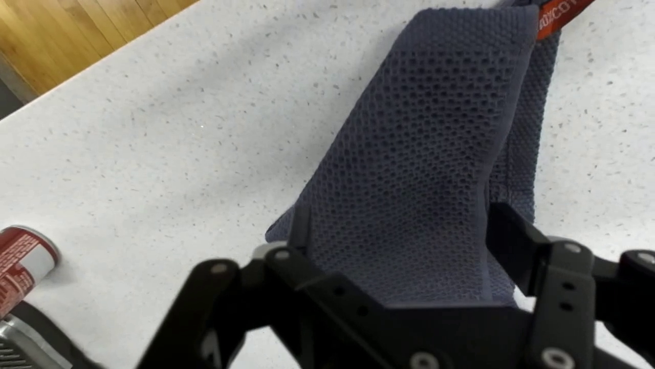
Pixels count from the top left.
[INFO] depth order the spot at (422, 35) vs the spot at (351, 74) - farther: The spot at (351, 74).
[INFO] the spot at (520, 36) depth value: 16.6 centimetres.
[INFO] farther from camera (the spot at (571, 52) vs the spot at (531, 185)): The spot at (531, 185).
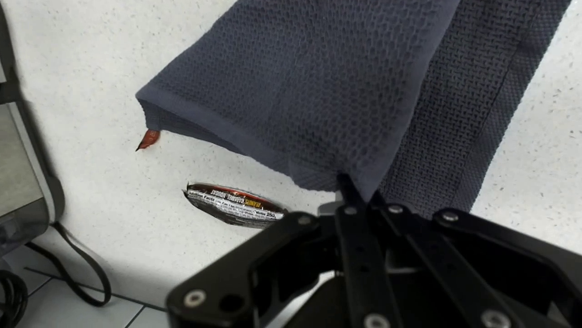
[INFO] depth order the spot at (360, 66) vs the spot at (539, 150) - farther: The spot at (539, 150).
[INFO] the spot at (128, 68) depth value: 35.2 centimetres.
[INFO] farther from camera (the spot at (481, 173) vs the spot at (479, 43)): The spot at (481, 173).
